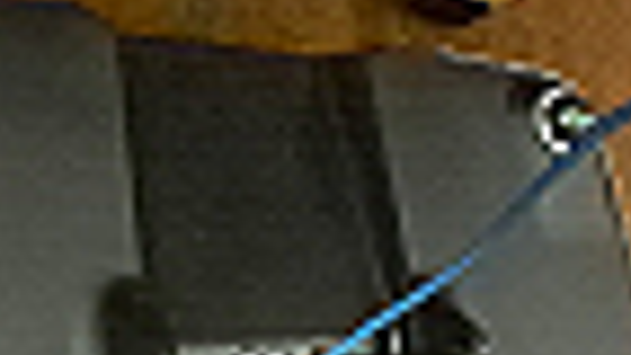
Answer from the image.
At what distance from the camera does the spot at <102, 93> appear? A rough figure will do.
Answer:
486 mm
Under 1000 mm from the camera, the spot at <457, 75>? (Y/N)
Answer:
Y
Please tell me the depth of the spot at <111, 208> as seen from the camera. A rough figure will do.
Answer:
459 mm
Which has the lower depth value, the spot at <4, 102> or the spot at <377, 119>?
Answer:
the spot at <4, 102>
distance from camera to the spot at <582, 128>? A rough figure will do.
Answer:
670 mm
